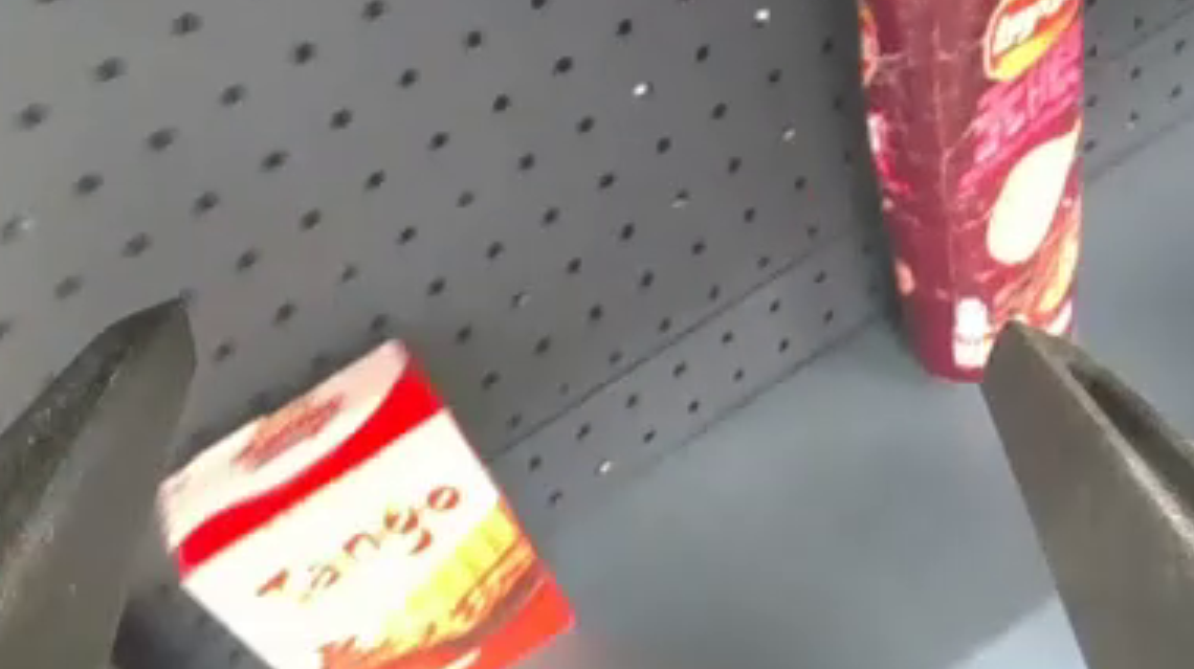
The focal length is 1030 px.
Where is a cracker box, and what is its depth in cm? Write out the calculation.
Position in the image: (356, 557)
Edge pixels: (235, 633), (489, 476)
Span in pixels = √((489 - 235)² + (633 - 476)²) = 299 px
Physical span ≈ 9.9 cm
Depth = focal length × physical span / span in pixels = 1030 × 9.9 / 299 = 34.1 cm
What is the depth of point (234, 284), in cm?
33.1
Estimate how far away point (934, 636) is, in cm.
36.4
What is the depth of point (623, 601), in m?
0.417
